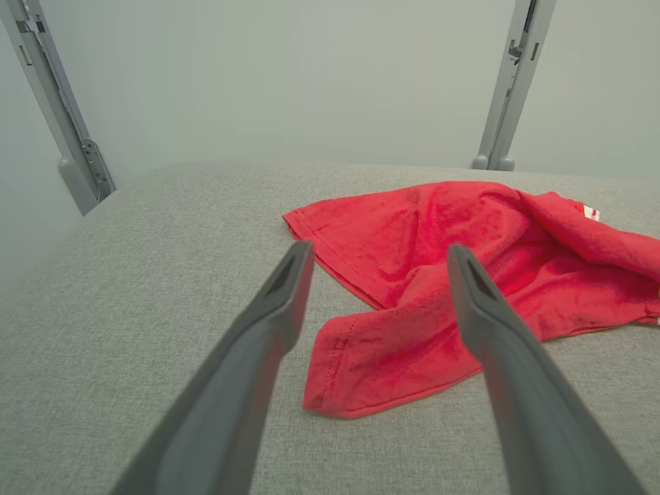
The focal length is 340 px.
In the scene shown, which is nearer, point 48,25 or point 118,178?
point 48,25

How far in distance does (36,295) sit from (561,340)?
419 millimetres

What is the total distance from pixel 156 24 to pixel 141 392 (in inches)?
29.67

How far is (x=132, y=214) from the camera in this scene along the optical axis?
0.39 meters

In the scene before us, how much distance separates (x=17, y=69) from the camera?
62.2 centimetres

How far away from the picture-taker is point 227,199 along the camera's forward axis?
39.3cm

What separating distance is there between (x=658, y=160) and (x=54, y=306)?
120.1 centimetres

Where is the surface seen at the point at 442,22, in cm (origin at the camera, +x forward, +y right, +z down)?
(63.8, 22.6, -45.7)

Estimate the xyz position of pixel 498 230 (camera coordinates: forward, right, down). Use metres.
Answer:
(0.244, 0.129, -0.013)

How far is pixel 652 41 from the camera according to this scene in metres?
0.60

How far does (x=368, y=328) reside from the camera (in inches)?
7.61

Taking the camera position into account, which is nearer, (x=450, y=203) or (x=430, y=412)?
(x=430, y=412)

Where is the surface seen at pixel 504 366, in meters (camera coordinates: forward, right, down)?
(0.067, 0.037, 0.025)

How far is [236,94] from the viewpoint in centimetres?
76.6

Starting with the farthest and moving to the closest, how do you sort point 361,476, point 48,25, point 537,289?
1. point 48,25
2. point 537,289
3. point 361,476

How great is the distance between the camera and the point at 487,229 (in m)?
0.25

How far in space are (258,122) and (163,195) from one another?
0.46 meters

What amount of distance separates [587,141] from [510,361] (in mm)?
956

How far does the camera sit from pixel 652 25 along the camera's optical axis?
0.58 m

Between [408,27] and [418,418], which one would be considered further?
[408,27]

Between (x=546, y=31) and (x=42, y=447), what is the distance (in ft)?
3.05

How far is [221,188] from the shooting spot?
1.367 feet

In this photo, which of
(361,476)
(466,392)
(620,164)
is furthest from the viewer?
(620,164)
